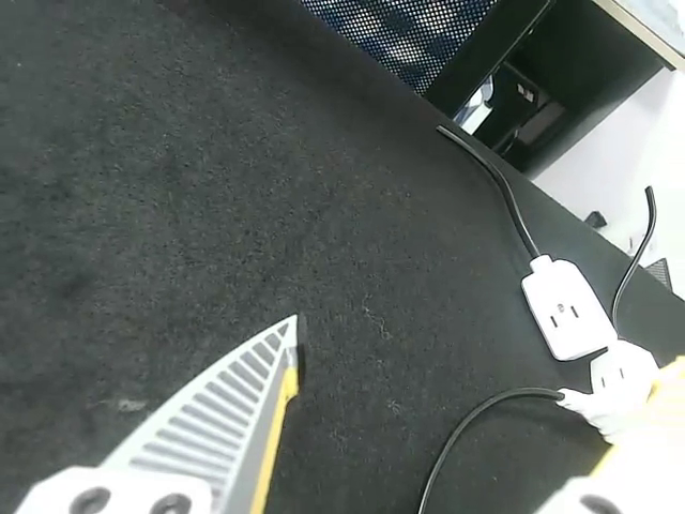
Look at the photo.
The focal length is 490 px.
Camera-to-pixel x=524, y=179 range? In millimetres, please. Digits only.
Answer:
352
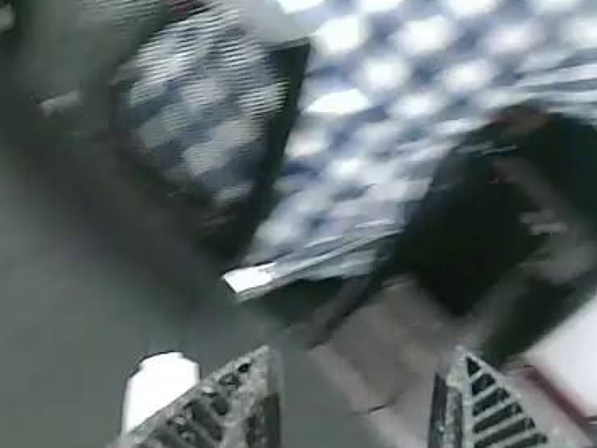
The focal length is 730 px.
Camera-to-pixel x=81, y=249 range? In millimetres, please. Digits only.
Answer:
541
